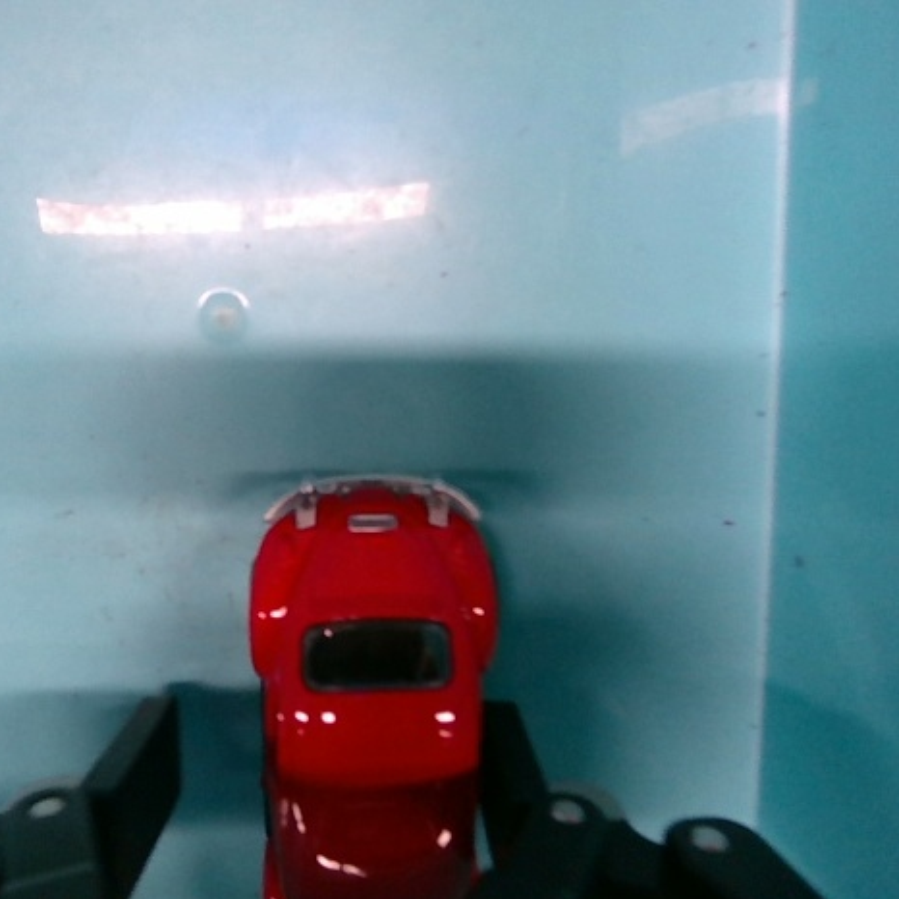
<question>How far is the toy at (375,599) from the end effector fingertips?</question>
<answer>Measured from the fingertips, the toy at (375,599) is 5.8cm away.</answer>
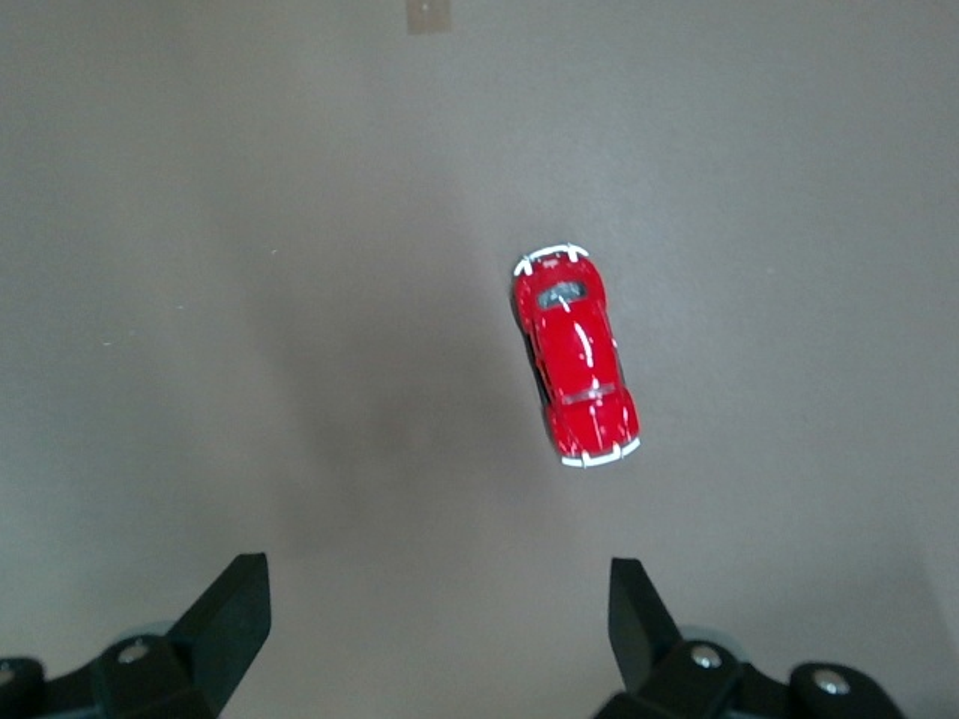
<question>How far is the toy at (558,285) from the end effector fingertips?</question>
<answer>Measured from the fingertips, the toy at (558,285) is 16.0cm away.</answer>
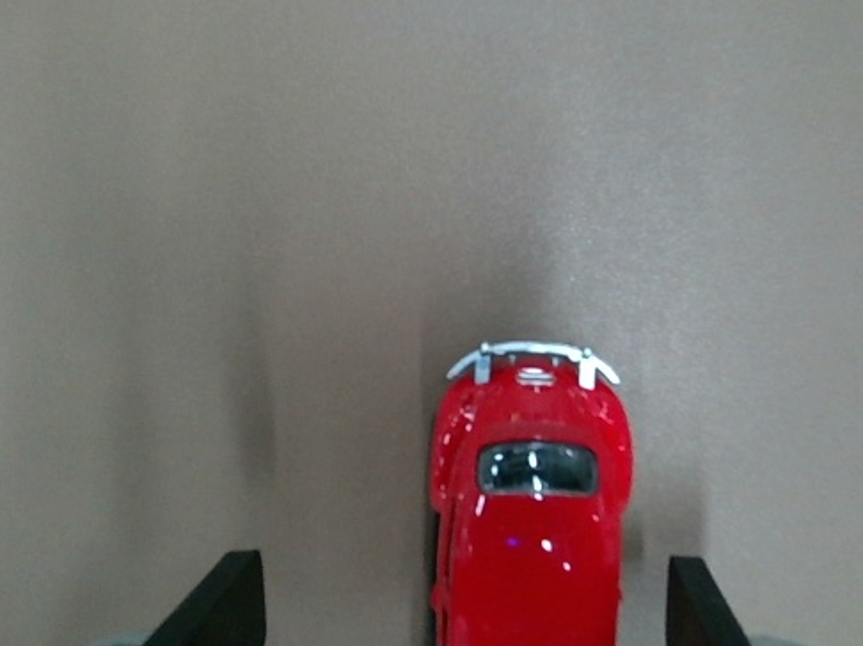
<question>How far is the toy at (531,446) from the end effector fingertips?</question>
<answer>Measured from the fingertips, the toy at (531,446) is 4.8cm away.</answer>
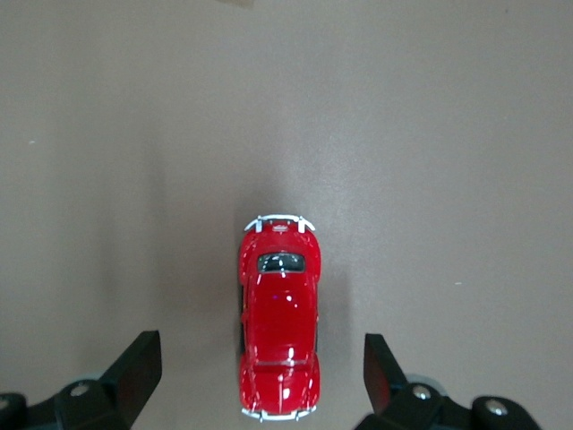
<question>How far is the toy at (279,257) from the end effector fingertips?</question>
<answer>Measured from the fingertips, the toy at (279,257) is 4.1cm away.</answer>
